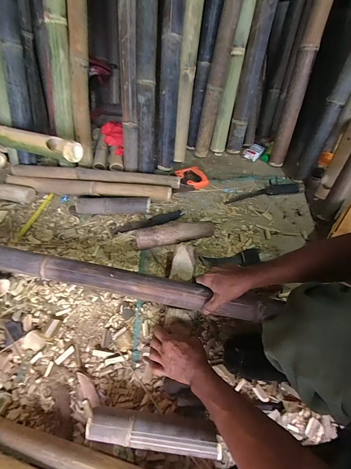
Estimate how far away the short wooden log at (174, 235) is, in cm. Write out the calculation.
Endpoints: (135, 241), (214, 225)
Actual size ≈ 26.5 cm
Apparent size = √((214 - 135)² + (241 - 225)²) = 81 px
Focal length ≈ 240 px
Distance = focal length · actual size / apparent size = 240 · 26.5 / 81 = 78.5 cm
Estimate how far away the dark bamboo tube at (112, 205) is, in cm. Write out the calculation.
Endpoints: (75, 206), (150, 206)
Actual size ≈ 27.4 cm
Apparent size = 150 - 75 = 75 px
Distance = focal length · actual size / apparent size = 240 · 27.4 / 75 = 87.7 cm
